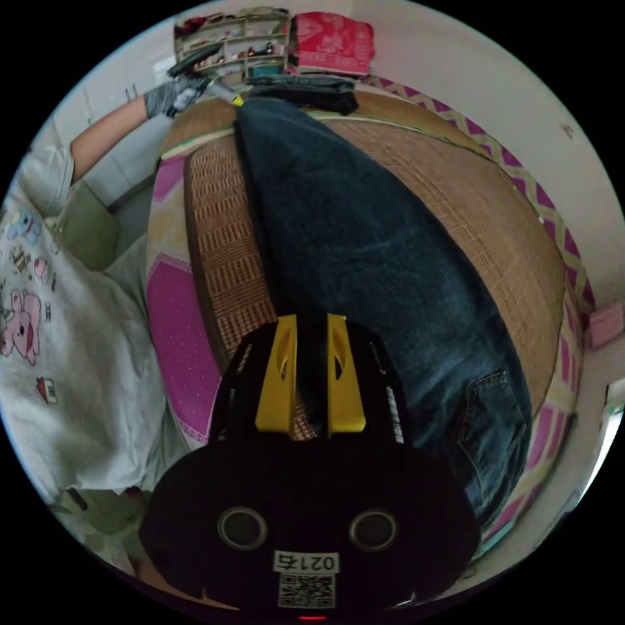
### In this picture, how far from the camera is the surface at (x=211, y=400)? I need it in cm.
20.5

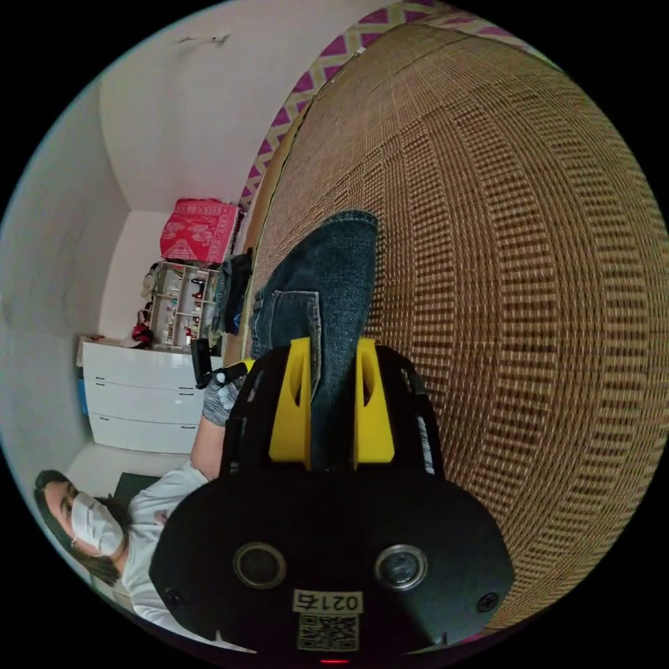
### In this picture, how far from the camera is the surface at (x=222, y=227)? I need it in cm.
255.1

